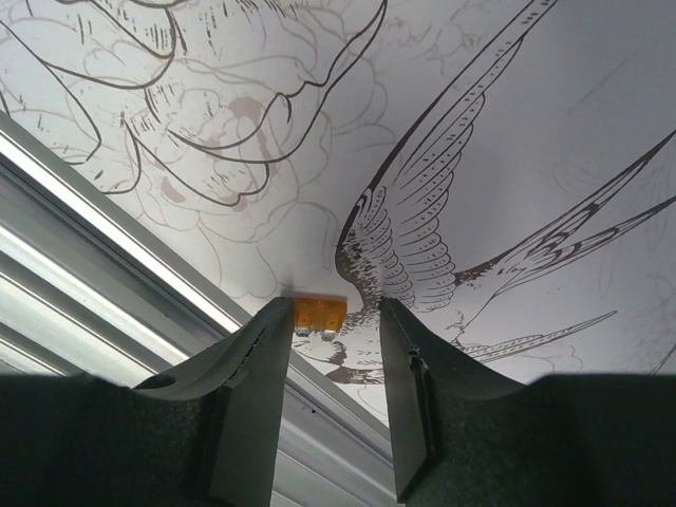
**hey which is further back, point (371, 35) or the small orange fuse seen at (319, 314)**
small orange fuse seen at (319, 314)

**Could you tell me how far apart the small orange fuse seen at (319, 314) and the aluminium rail seen at (127, 222) really are? Give it in metres. Just the number.**
0.071

**Seen from the camera, which is farther off, the aluminium rail seen at (127, 222) or point (298, 475)?**
point (298, 475)

**How far back from the lens is point (645, 265)? Give it in metres. Just the number.**
0.148

**Camera-to-point (653, 300) range? Give it in metres. Just the number.**
0.158

**Depth estimate for point (267, 331), please. Give it in metres. Just the number.**
0.106

**Please tell me the depth of point (414, 170) as seen from the camera. Give it in metres. Just the number.**
0.124

